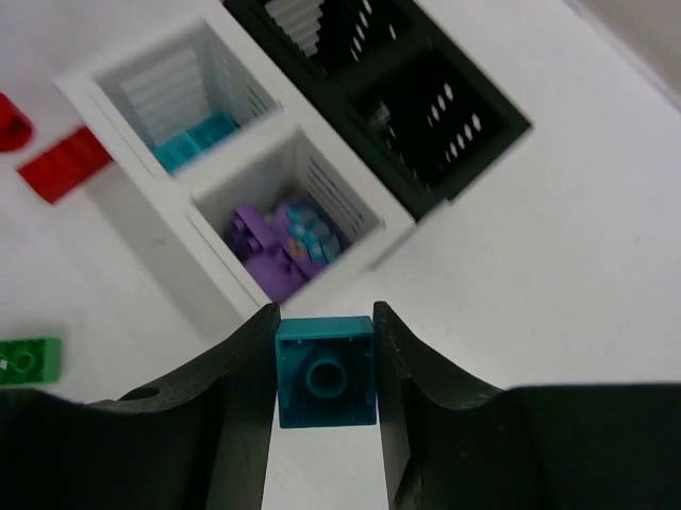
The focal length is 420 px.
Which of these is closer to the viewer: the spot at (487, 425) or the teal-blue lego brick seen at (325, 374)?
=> spot at (487, 425)
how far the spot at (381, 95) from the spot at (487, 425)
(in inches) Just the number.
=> 10.8
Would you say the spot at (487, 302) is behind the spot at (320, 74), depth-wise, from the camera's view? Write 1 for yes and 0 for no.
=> 1
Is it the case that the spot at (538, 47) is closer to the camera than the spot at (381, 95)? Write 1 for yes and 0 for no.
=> 0
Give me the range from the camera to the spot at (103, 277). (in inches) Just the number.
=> 12.9
